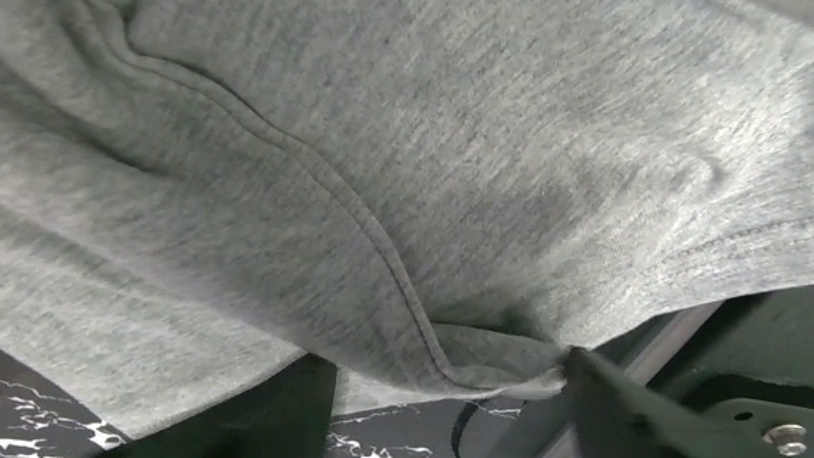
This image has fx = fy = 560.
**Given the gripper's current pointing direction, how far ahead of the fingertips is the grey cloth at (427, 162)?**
0.018 m

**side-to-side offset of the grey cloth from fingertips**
Left: 0.005 m

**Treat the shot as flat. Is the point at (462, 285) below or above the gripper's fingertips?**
Above

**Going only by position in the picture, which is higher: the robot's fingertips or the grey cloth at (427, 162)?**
The grey cloth at (427, 162)

